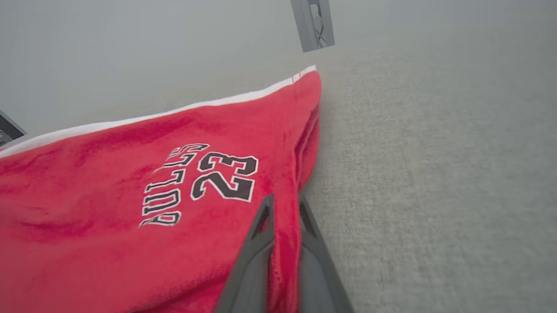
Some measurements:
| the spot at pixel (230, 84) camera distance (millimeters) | 262 |
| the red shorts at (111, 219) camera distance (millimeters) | 123 |
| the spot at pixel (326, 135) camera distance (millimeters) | 143 |
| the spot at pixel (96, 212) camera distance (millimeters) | 128 |
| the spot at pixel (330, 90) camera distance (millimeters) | 184 |
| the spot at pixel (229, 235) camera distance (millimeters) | 97 |
